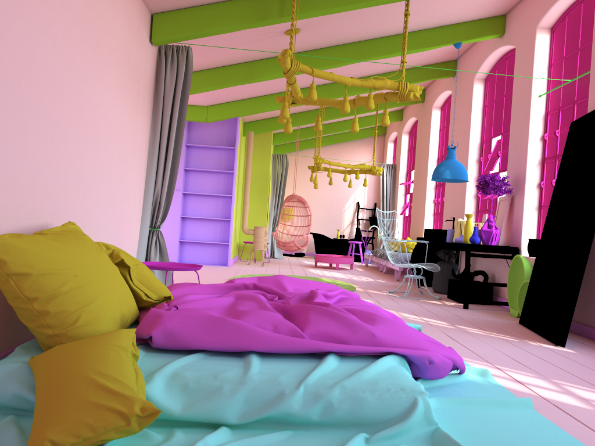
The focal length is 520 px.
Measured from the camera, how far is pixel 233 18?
206 inches

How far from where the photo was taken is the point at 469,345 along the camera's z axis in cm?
428

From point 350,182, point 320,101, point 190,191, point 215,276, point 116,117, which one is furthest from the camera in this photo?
point 350,182

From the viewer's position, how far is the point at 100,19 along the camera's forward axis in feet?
12.6

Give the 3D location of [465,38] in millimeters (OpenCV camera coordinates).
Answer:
(2399, -2725, 7374)

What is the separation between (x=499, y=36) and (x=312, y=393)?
22.7 ft

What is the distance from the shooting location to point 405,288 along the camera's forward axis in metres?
8.37

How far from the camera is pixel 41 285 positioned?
232 cm

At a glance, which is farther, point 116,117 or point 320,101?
point 320,101

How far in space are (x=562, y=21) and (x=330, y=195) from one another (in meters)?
9.74

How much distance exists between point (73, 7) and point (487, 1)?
5.41m

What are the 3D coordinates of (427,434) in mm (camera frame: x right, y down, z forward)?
(569, 898, 2247)

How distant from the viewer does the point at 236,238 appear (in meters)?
11.4

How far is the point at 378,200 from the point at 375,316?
12955 millimetres

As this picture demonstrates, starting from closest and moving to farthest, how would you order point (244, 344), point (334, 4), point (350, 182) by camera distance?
point (244, 344), point (334, 4), point (350, 182)

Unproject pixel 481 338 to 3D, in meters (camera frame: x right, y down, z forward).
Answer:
(1.64, 0.98, 4.59)

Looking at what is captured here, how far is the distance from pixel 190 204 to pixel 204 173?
0.66 m

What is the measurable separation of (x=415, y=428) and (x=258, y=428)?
2.23 feet

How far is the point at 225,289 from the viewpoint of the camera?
3.61 metres

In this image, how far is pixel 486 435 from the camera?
7.66 ft

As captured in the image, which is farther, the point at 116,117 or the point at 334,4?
the point at 334,4

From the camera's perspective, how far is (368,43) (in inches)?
288

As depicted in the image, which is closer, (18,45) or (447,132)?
(18,45)
